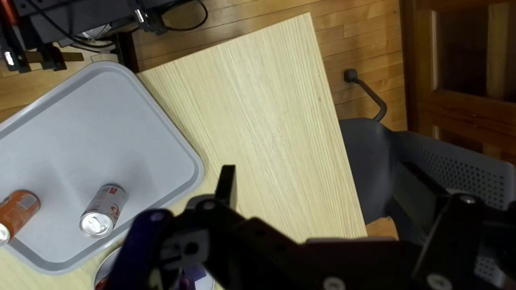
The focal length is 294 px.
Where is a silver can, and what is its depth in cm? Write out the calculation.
Position in the image: (107, 205)
Edge pixels: (89, 236), (117, 186)
Apparent size = sqrt((117 - 89)^2 + (236 - 186)^2) = 57 px
True size ≈ 10.5 cm
Distance from the camera = focal length * true size / apparent size = 294 * 10.5 / 57 = 54.2 cm
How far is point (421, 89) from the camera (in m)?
1.49
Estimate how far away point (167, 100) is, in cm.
57.1
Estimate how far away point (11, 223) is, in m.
0.49
